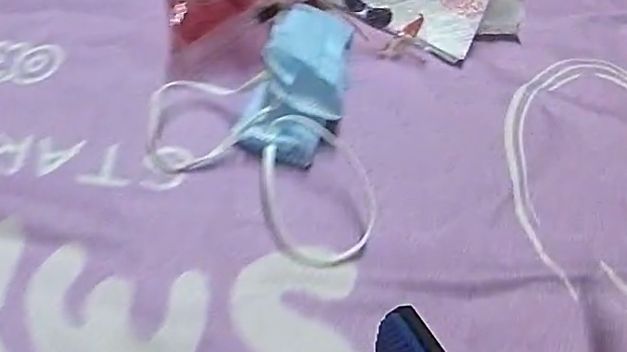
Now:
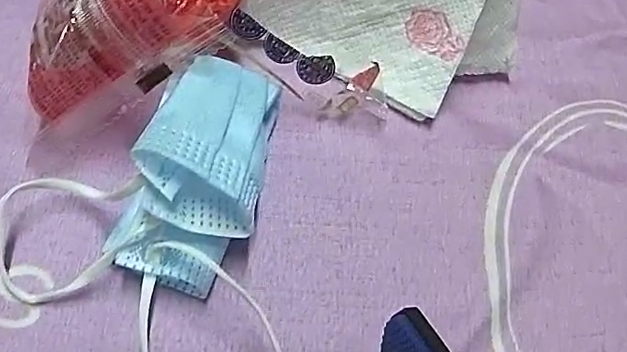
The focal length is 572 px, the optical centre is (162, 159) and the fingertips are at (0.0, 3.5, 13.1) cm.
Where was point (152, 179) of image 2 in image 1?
[277, 70]
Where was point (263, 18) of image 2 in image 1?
out of view
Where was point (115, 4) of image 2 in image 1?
out of view
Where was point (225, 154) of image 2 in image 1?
[324, 61]
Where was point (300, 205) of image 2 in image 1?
[370, 111]
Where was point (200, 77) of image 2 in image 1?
[302, 14]
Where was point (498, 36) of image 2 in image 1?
[509, 5]
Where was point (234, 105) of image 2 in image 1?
[326, 33]
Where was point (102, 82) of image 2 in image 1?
[231, 14]
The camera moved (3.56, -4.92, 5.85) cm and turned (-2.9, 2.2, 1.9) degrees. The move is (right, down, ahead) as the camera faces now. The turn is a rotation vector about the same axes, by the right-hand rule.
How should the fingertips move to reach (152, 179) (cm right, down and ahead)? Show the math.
Same point in image 1: (277, 70)
Lens distortion: small
Corrected for the turn = (277, 70) rotated by (2.9, -2.2, -1.9) degrees = (252, 37)
Shift in y = 37 - 179 = -142 px
Pixels from centre = 37 - 159 = -122 px
Depth = (focal length × move down - pixels from centre × move ahead) / shift = (572 × (-4.92) - (-122) × 5.85) / (-142) = (-2814.24 - (-713.7)) / (-142) = -2100.54 / (-142) = 14.8 cm
Right of the camera = (x - centre x) × depth / focal length = (152 - 162) × 14.8 / 572 = -0.3 cm
Down from the camera = (y - centre y) × depth / focal length = (179 - 159) × 14.8 / 572 = 0.5 cm
Offset = (right, down, depth) - fingertips = (-0.3, 0.5, 14.8) - (0.0, 3.5, 13.1) = (-0.3, -3.0, 1.7) cm
If I closed now, would that point be between the fingertips? no
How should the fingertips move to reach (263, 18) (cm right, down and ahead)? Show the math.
Same point in image 1: out of view, so can't triangulate
Depth by eye ≈ 19.7 cm
Right of the camera ≈ 3.6 cm
Down from the camera ≈ -5.0 cm
Offset = (right, down, depth) - fingertips = (3.6, -5.0, 19.7) - (0.0, 3.5, 13.1) = (3.6, -8.5, 6.6) cm
If I closed now, would that point be between the fingertips? no
